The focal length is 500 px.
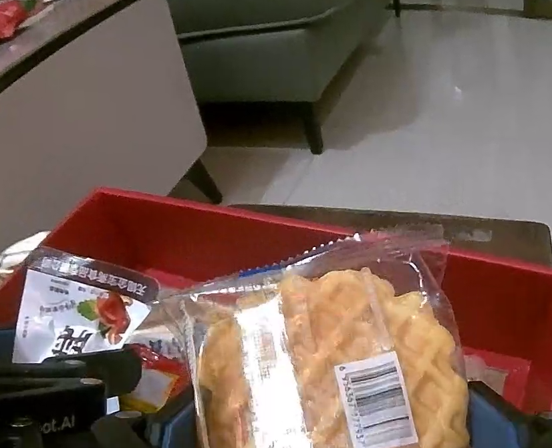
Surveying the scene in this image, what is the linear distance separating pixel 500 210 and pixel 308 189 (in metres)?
0.320

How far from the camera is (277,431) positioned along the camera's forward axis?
0.114m

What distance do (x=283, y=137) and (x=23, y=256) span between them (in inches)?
27.16

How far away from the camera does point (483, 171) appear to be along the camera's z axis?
31.32 inches

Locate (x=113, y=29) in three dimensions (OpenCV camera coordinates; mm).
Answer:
(-203, -240, 559)

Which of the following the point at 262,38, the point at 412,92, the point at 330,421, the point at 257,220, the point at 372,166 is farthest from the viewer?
the point at 412,92

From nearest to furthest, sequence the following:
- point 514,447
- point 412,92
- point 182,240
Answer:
point 514,447
point 182,240
point 412,92

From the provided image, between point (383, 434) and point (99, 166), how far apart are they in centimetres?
54.3

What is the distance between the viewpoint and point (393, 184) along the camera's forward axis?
81.4cm

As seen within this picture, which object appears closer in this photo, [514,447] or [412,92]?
[514,447]

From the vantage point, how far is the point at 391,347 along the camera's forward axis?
0.395ft

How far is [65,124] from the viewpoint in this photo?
51.9 centimetres

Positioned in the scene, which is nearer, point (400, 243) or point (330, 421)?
point (330, 421)

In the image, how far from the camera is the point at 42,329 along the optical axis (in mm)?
203

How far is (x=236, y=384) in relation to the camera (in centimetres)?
12.3

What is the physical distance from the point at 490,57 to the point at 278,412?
1.274 metres

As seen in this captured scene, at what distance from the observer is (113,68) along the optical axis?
574mm

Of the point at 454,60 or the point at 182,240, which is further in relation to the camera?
the point at 454,60

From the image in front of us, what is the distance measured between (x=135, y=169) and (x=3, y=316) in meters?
0.411

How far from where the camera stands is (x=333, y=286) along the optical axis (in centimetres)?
13.1

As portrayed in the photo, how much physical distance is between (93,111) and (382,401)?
1.762 feet

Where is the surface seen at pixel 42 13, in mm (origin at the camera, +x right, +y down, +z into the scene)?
(-335, -300, 606)

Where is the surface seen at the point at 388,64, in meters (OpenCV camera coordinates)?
(0.274, -0.409, 1.198)
